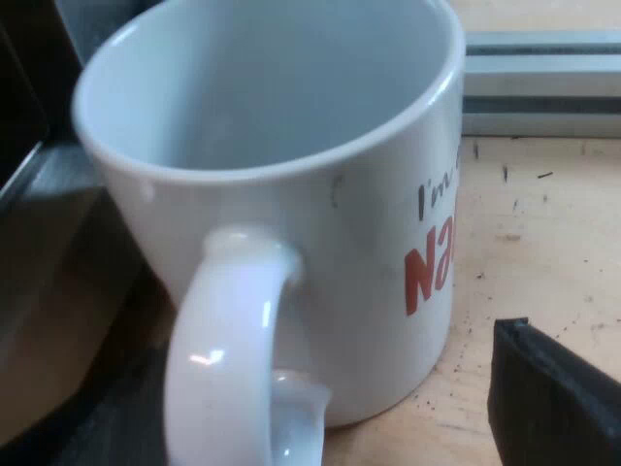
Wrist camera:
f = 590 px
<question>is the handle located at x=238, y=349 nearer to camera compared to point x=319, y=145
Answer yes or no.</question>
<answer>Yes.</answer>
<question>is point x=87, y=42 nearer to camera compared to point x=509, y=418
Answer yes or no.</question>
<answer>No.</answer>
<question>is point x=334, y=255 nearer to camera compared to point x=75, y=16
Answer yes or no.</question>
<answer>Yes.</answer>
